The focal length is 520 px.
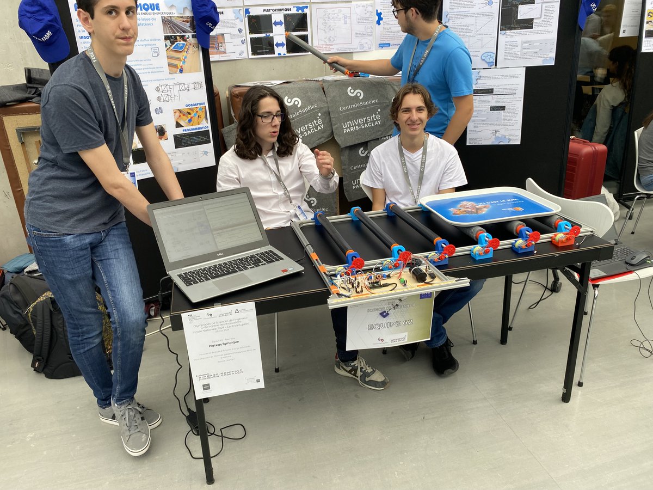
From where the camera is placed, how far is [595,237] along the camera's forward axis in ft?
6.06

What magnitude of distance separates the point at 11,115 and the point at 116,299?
158 centimetres

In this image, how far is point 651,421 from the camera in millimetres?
1961

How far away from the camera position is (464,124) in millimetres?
2693

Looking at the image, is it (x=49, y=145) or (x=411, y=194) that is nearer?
(x=49, y=145)

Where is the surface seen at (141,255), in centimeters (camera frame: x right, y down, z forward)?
(-99, 5, 277)

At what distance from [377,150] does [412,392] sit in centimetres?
113

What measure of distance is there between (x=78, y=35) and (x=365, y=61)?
1.67 metres

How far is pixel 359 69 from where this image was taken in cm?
321

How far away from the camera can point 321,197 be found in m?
3.38

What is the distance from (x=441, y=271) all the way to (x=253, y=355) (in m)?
0.63

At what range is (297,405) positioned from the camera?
213 cm

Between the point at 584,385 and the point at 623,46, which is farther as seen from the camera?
the point at 623,46

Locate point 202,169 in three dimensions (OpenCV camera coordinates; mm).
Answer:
(-687, -422, 2861)

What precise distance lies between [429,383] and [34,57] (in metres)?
2.93

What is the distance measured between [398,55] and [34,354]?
8.17 ft

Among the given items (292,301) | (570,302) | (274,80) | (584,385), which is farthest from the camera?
(274,80)

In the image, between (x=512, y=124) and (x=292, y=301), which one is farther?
(x=512, y=124)

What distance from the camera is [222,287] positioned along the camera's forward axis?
60.9 inches

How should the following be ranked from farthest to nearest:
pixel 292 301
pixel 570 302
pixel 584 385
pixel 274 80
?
pixel 274 80, pixel 570 302, pixel 584 385, pixel 292 301

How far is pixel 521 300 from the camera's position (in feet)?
9.45

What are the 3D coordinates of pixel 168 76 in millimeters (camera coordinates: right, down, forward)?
(-792, -847, 2592)

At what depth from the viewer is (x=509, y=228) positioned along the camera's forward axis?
6.07 feet
